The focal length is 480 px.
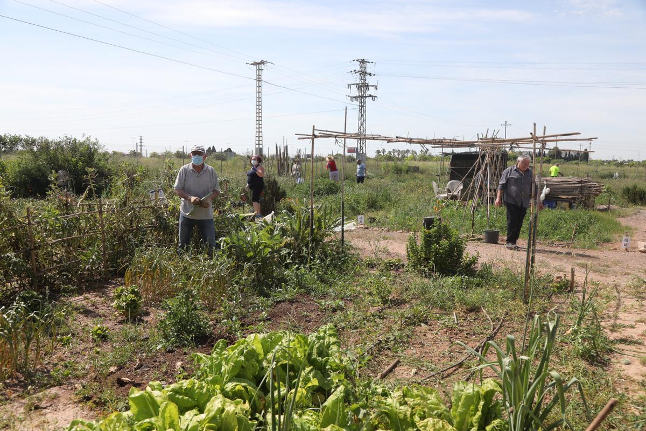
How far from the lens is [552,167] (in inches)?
647

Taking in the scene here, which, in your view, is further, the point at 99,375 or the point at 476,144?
the point at 476,144

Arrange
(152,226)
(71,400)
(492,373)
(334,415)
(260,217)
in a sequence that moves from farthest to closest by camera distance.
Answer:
(260,217) → (152,226) → (492,373) → (71,400) → (334,415)

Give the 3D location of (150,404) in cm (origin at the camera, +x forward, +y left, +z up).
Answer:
(243, 88, -97)

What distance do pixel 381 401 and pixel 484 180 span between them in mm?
9304

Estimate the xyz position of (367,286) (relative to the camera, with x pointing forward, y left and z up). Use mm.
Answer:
(5699, -539, -855)

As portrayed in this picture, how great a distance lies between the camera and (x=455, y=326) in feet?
15.1

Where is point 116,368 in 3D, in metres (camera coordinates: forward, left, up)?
(3.54, 1.54, -1.14)

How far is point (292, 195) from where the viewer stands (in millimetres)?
14609

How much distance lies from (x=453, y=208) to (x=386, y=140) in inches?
226

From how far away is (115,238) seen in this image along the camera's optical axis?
6113 mm

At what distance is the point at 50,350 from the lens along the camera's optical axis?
3.73 m

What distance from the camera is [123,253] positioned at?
618 cm

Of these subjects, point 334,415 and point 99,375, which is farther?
point 99,375

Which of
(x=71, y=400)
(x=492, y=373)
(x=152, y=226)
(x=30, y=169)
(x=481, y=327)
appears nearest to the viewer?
(x=71, y=400)

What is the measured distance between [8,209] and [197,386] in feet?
12.2

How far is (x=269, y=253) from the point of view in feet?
19.2

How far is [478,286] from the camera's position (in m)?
6.05

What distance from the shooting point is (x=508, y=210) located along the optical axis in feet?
27.9

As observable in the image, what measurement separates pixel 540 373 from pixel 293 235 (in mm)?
4758

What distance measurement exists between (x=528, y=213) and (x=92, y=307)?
10513mm

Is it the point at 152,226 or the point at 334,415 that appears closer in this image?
the point at 334,415

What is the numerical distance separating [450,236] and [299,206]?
2254mm
